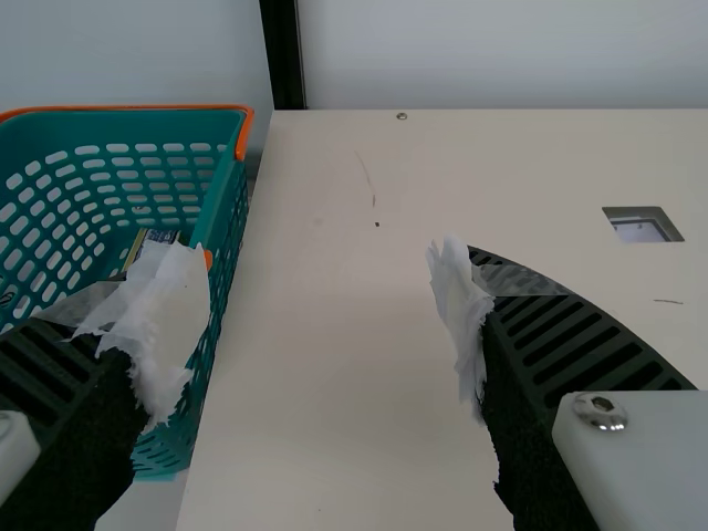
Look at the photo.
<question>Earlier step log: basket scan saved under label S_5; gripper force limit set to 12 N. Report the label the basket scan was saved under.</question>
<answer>The basket scan was saved under label S_5.</answer>
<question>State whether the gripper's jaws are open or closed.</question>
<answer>Open</answer>
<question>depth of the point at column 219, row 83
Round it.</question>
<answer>Depth: 60 centimetres.</answer>
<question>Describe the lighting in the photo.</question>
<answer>Soft, even indoor lighting</answer>
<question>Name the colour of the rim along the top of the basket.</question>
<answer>Orange</answer>
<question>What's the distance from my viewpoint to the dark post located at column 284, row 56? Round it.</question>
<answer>54 centimetres or so.</answer>
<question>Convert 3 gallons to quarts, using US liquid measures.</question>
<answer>3 US gallons is equal to 12 quarts.</answer>
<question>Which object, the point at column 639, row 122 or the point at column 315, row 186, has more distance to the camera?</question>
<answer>That's the point at column 639, row 122.</answer>
